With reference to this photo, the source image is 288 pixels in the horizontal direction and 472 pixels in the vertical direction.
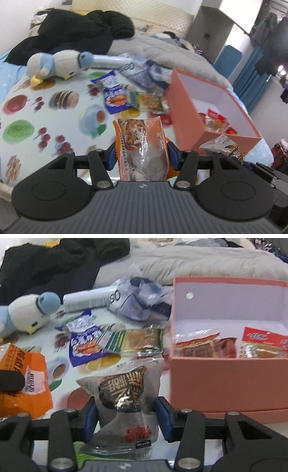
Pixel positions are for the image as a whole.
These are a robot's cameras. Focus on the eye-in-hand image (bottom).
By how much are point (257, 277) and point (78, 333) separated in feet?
2.257

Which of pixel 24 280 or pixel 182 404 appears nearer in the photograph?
pixel 182 404

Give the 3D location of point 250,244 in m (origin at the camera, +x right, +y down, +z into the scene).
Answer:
(0.852, -0.848, 1.377)

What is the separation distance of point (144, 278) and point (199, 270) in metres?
0.325

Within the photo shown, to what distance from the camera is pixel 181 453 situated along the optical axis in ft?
0.211

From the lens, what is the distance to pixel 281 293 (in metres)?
0.461

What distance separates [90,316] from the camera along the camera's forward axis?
544 mm

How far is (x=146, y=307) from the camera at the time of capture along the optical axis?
50.6 cm

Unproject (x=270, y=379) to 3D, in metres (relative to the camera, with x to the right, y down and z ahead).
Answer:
(0.149, 0.029, 0.222)

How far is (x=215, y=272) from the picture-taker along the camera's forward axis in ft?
2.420

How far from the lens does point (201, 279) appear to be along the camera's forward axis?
1.591 feet

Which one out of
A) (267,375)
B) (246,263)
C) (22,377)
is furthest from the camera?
(246,263)

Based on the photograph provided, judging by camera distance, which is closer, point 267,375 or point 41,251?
point 267,375

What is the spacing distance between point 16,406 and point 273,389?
0.273 meters

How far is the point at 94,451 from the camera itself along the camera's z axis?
0.375 feet

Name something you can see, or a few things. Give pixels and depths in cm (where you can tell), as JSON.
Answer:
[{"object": "open pink box", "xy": [254, 379], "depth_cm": 22.5}, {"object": "green-and-yellow pack", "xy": [137, 341], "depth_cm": 47.8}, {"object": "crumpled plastic bag", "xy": [143, 300], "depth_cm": 51.7}, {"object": "dark clear-ended snack bag", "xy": [126, 400]}, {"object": "white tube", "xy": [90, 300], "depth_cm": 63.7}, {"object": "blue snack bag", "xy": [83, 341], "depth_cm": 49.0}]

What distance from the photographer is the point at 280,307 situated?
0.480 meters

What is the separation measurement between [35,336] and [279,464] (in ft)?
2.051
